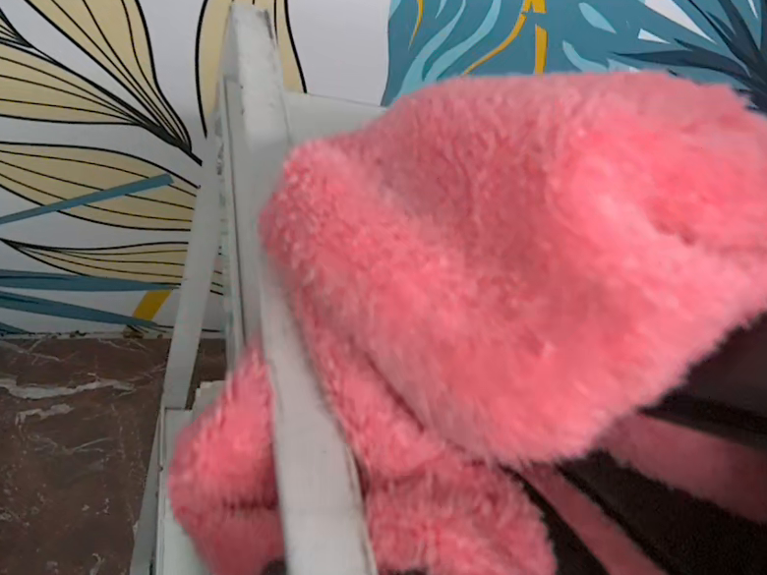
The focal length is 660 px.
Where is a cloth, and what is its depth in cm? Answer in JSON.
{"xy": [526, 246], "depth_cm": 8.7}
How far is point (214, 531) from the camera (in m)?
0.101
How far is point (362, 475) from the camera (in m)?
0.096
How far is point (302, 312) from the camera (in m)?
0.105
